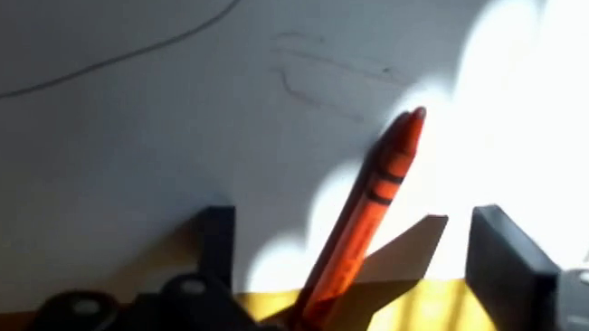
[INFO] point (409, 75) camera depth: 14.9 cm.
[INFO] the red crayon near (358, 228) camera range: 16.3 cm.
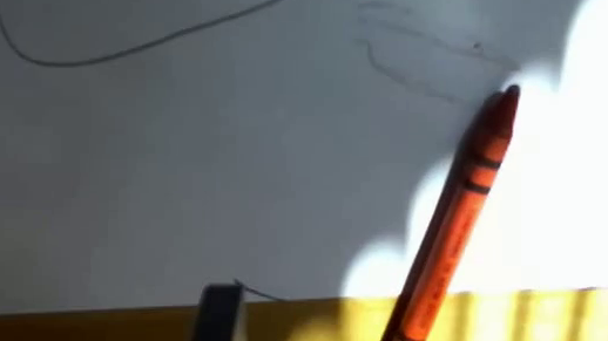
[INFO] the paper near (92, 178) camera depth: 18.9 cm.
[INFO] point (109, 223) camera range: 19.5 cm.
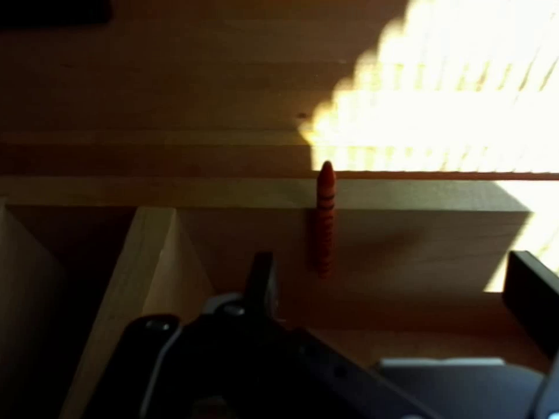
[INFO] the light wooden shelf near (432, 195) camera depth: 18.1 cm.
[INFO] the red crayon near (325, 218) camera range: 18.4 cm.
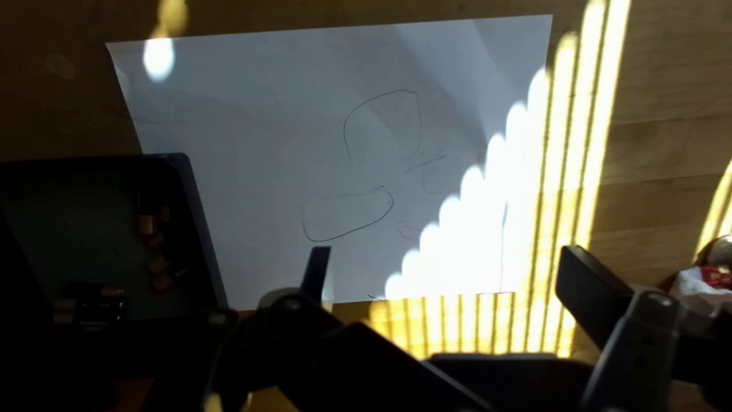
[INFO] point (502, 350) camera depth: 39.0 cm.
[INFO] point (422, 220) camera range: 32.4 cm.
